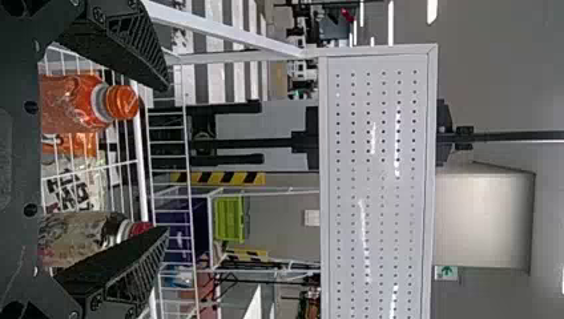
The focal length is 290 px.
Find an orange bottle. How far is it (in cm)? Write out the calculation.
Location: (83, 103)
Edges: (88, 74), (91, 132)
Apparent span = √((91 − 88)² + (132 − 74)²) = 58 px
Physical span ≈ 6.3 cm
Distance from the camera = focal length × physical span ÷ apparent span = 290 × 6.3 ÷ 58 = 31.5 cm
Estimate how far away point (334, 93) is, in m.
0.477
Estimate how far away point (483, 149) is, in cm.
248.9
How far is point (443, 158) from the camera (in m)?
1.408
